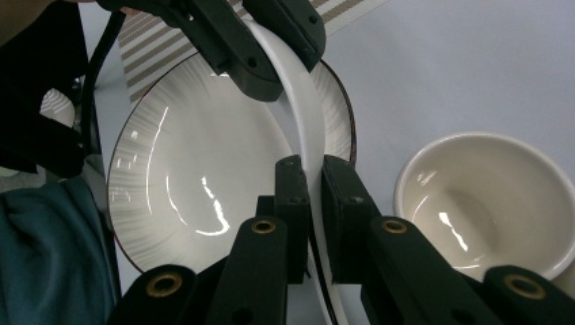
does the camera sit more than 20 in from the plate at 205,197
No.
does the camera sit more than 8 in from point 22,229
Yes.
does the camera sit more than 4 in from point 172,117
Yes.
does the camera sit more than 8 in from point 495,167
No.
